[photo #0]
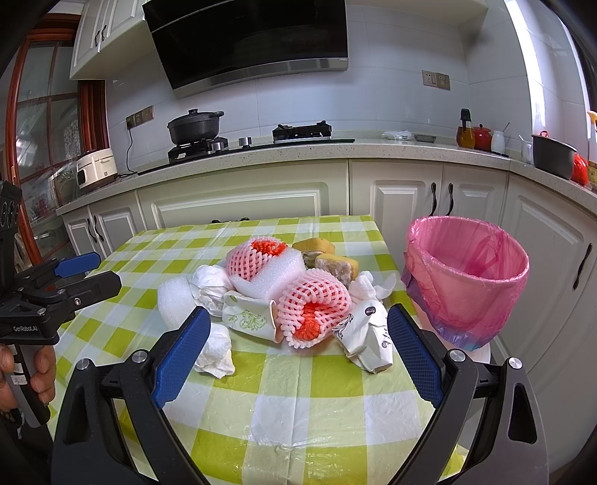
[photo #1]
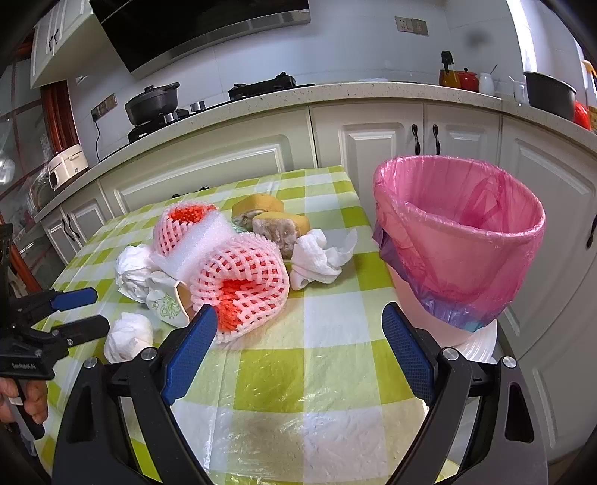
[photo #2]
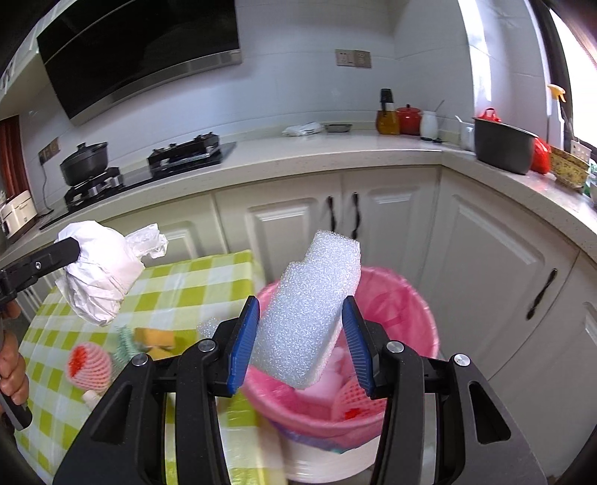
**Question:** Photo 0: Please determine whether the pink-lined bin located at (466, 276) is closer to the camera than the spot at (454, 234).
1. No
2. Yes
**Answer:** 2.

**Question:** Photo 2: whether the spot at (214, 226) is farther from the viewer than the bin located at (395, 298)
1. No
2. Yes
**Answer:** 2.

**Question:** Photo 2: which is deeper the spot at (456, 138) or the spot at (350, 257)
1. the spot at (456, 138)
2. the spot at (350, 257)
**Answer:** 1.

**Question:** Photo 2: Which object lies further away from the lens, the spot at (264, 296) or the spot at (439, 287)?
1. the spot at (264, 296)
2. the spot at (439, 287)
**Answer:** 2.

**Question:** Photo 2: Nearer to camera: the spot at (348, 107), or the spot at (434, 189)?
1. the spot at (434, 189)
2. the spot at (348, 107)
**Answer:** 1.

